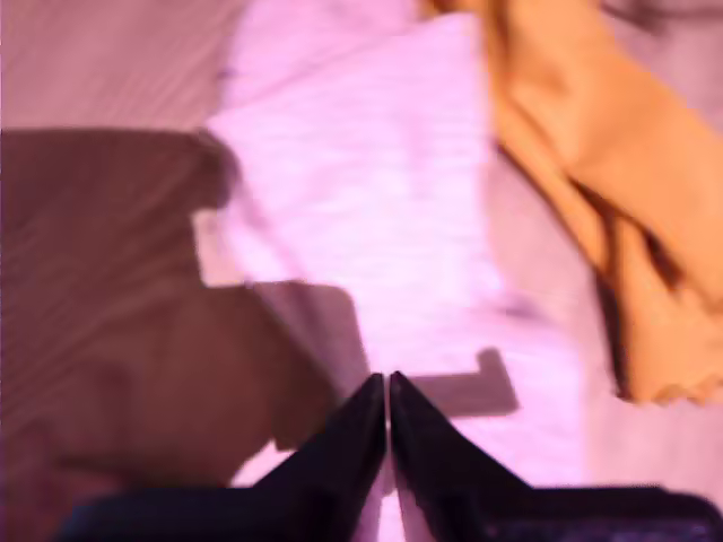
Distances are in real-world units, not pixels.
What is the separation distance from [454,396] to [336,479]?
105 mm

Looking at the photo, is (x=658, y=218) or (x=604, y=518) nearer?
(x=604, y=518)

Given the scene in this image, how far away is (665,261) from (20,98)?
0.266 meters

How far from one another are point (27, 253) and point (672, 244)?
0.252m

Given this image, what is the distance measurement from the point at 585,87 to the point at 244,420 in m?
0.198

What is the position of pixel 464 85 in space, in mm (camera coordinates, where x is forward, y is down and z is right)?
(203, -76, 38)

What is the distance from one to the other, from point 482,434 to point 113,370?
0.135 metres

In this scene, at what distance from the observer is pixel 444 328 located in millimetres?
188

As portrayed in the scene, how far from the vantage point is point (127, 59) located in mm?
203

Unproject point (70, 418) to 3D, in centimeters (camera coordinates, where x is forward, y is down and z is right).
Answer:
(18.2, 5.0, -10.6)

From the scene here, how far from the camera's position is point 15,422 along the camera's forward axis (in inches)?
7.02

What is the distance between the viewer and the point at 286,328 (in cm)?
20.1

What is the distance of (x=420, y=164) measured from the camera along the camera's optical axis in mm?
200

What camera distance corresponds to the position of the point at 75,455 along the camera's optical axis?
7.12 inches

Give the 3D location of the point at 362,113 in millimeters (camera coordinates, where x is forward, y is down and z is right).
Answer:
(200, -64, -3)

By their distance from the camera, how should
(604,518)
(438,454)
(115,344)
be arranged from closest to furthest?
(604,518) → (438,454) → (115,344)

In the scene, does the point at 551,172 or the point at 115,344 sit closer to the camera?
the point at 115,344

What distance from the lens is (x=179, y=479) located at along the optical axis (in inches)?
7.35

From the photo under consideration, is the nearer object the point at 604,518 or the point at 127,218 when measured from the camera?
the point at 604,518

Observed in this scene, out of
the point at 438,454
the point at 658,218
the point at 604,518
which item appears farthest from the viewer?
the point at 658,218

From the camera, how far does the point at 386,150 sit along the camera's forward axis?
0.654ft

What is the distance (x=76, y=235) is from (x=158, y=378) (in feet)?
0.201

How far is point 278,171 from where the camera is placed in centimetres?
19.6
